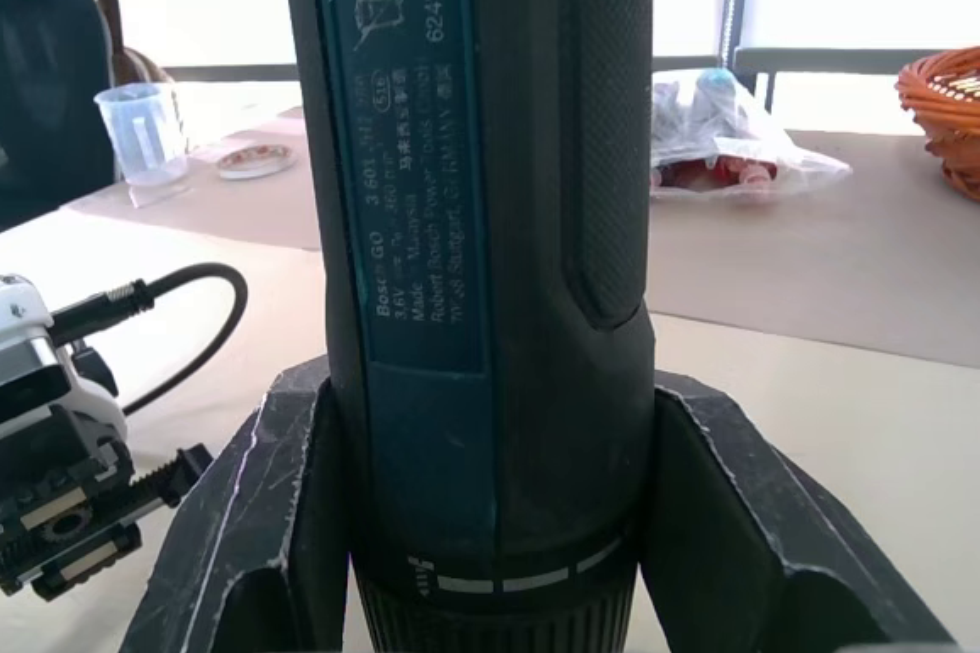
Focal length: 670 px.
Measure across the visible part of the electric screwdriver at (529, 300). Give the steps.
Real size ≈ 3.3 cm
Edges: (328, 301), (641, 300)
Size in the image = √((641 − 328)² + (301 − 300)²) = 313 px
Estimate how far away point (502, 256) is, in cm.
6.2
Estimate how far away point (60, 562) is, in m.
0.21
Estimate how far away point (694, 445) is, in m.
0.07
